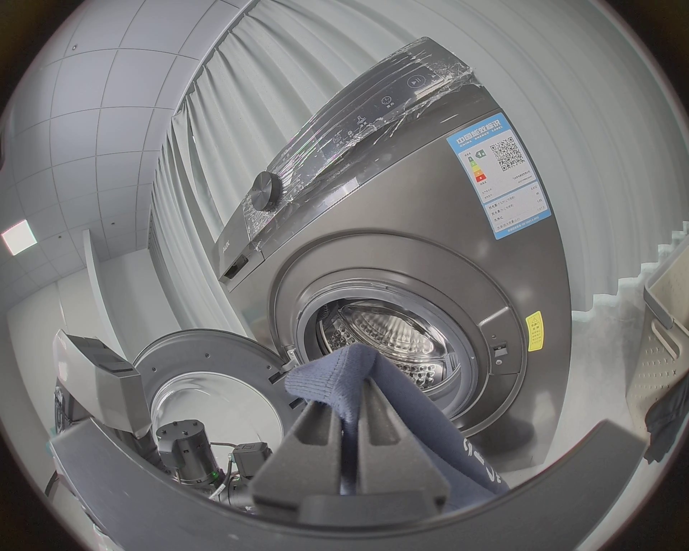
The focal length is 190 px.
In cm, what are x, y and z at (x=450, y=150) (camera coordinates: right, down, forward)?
(10.4, -12.3, 14.8)

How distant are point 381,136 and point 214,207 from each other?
4.906 ft

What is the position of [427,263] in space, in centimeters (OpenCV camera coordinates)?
(9.5, -1.3, 20.6)

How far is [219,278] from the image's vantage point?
0.411 meters

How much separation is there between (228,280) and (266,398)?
29.4 centimetres

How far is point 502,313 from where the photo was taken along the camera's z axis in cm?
17.6

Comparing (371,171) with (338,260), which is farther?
(338,260)

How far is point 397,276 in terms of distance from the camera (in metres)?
0.232

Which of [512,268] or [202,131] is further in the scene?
[202,131]

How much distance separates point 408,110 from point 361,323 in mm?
630

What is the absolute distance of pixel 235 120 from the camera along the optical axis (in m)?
0.829

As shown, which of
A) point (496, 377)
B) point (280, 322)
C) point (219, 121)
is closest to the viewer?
point (496, 377)

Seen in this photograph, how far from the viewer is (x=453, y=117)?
134 millimetres

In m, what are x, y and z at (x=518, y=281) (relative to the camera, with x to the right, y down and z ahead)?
(0.185, 0.008, 0.157)

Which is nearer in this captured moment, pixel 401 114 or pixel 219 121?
pixel 401 114

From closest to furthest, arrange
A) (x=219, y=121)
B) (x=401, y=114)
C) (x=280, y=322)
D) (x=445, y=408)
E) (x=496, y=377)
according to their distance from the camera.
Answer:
(x=401, y=114)
(x=496, y=377)
(x=445, y=408)
(x=280, y=322)
(x=219, y=121)

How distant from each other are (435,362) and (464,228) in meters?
0.545

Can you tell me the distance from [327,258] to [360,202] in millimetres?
97

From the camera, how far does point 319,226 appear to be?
24.6cm

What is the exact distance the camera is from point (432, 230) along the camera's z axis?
0.187m

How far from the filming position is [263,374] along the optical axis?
1.158 feet

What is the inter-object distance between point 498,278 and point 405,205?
5.13 inches

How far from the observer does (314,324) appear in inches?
14.37
